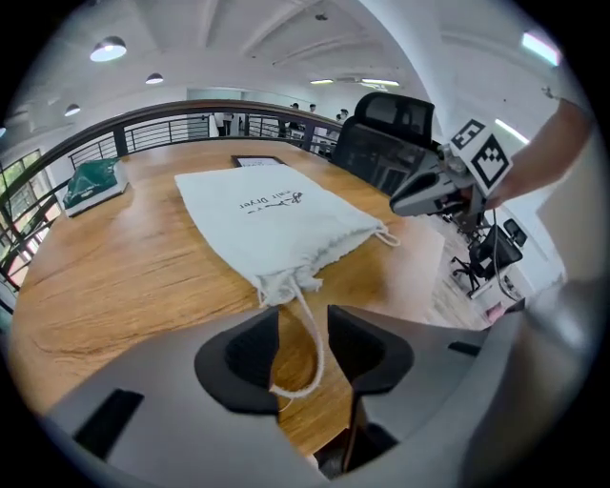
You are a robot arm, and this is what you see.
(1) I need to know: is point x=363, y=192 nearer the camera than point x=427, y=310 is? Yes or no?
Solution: no
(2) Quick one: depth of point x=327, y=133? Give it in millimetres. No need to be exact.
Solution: 2942 millimetres
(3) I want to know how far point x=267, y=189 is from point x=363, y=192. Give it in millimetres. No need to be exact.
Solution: 310 millimetres
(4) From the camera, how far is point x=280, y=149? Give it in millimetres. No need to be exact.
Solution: 638 millimetres
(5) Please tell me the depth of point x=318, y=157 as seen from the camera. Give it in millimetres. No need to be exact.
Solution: 658 millimetres
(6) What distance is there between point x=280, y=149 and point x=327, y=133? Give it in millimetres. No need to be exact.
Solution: 3156 millimetres
